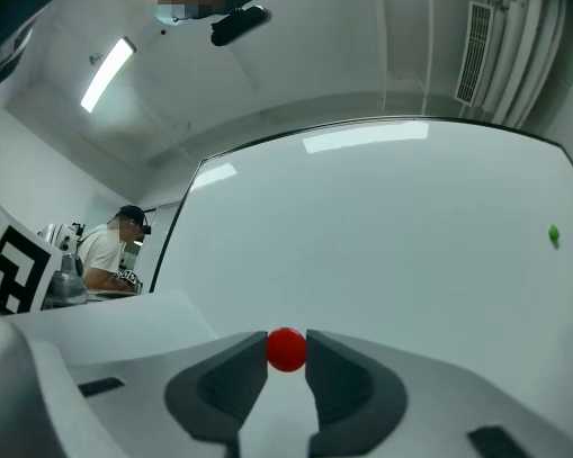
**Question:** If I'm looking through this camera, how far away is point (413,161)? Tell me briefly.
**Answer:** Maybe 25.8 centimetres.

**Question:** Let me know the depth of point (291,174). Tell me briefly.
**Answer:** Close to 34.3 centimetres.

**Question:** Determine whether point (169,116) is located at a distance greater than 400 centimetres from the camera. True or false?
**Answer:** false

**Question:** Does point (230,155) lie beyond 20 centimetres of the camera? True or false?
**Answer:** true

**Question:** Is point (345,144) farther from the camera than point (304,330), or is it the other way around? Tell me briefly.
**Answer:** Point (345,144), by depth.

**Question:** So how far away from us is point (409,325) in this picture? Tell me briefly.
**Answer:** It's roughly 15.5 centimetres from the lens.

